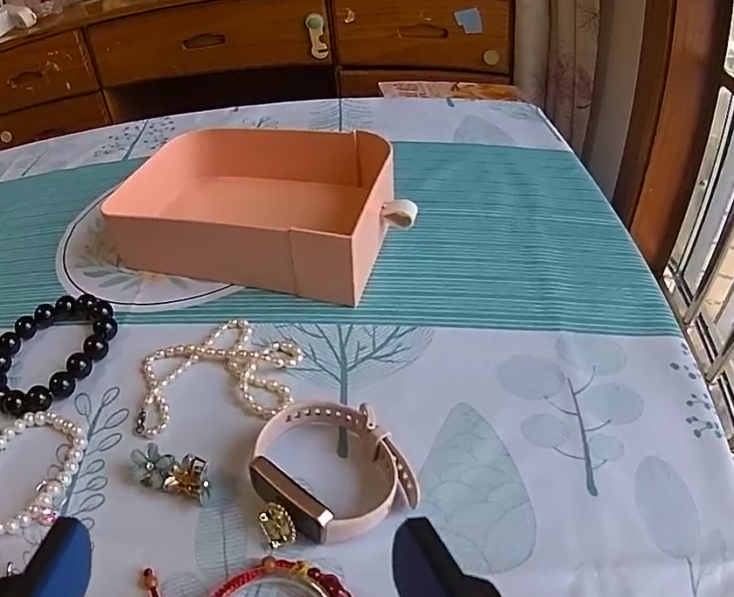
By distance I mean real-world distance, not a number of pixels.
point 85,371 distance from point 499,391	22.4 centimetres
z offset point 131,148 from point 85,371	22.8 centimetres
camera-to-point 485,64 distance	94.8 centimetres
